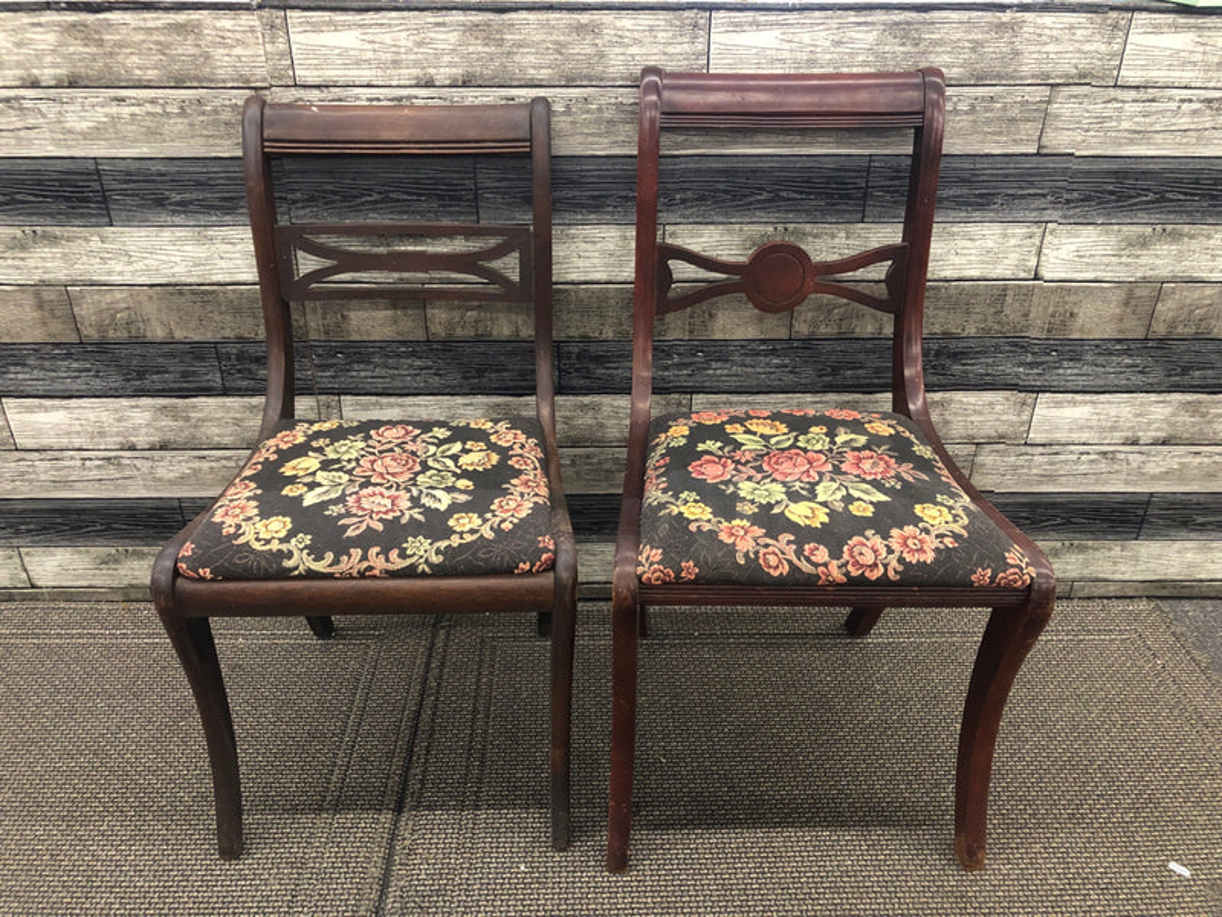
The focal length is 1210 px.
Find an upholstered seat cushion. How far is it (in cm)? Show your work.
Location: (811, 505)
Edges: (646, 483), (1025, 557)
Span in pixels = sqrt((1025 - 646)**2 + (557 - 483)**2) = 386 px
Actual span ~ 41.0 cm
Distance = focal length * actual span / span in pixels = 1210 * 41.0 / 386 = 128.5 cm
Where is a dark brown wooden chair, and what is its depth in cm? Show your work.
Location: (808, 454)
Edges: (753, 75), (967, 864)
Span in pixels = sqrt((967 - 753)**2 + (864 - 75)**2) = 818 px
Actual span ~ 90.1 cm
Distance = focal length * actual span / span in pixels = 1210 * 90.1 / 818 = 133.3 cm
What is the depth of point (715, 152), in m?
1.50
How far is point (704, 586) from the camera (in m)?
1.24
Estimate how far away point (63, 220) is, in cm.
152.6
